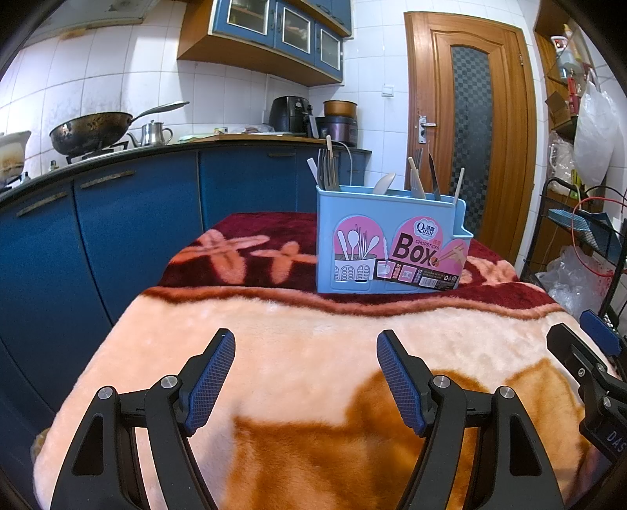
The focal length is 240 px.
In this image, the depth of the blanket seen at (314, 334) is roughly 20 cm.
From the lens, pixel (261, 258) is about 33 cm away.
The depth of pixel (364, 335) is 20 cm.
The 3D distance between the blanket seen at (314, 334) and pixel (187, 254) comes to 23 cm.
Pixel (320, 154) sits 25 cm from the camera.
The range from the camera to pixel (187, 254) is 32 cm.
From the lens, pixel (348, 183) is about 137 cm away.
